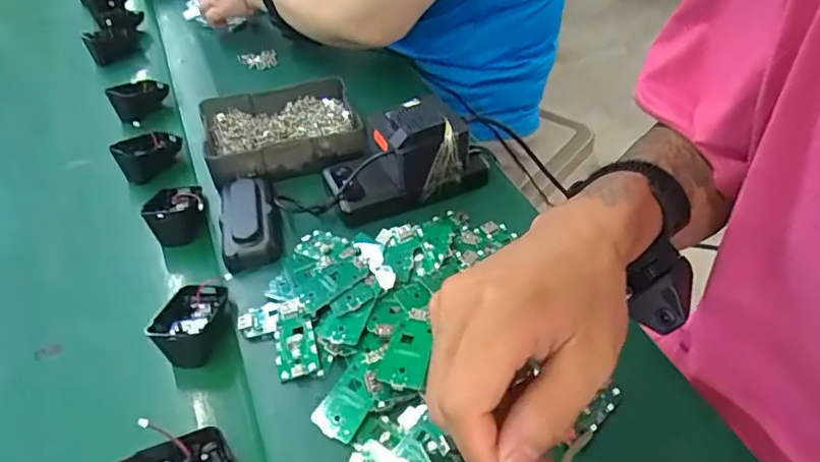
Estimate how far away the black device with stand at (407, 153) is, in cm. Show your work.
Edges: (324, 183), (469, 134)
Real span ≈ 14.6 cm
Apparent span = √((469 − 324)² + (183 − 134)²) = 153 px
Focal length ≈ 570 px
Distance = focal length × real span ÷ apparent span = 570 × 14.6 ÷ 153 = 54.4 cm
